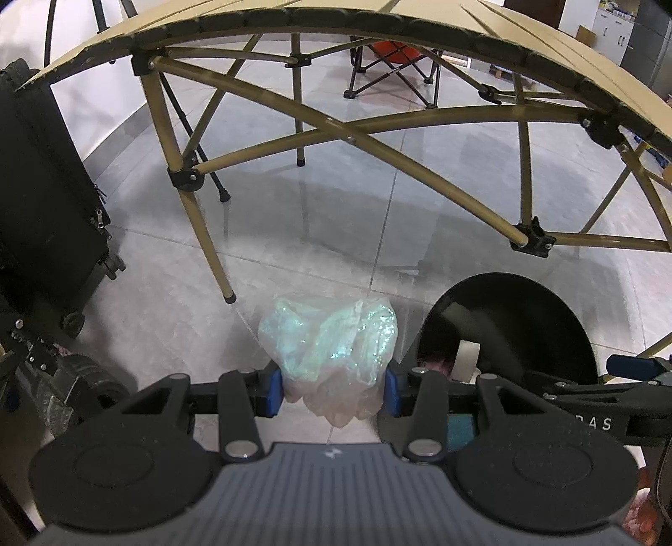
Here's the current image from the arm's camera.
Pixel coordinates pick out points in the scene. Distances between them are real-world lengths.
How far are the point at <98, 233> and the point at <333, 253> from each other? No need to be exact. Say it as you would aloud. Fifty centimetres.
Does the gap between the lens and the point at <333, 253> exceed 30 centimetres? Yes.
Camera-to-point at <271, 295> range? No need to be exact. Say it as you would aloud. Fifty-eight centimetres.
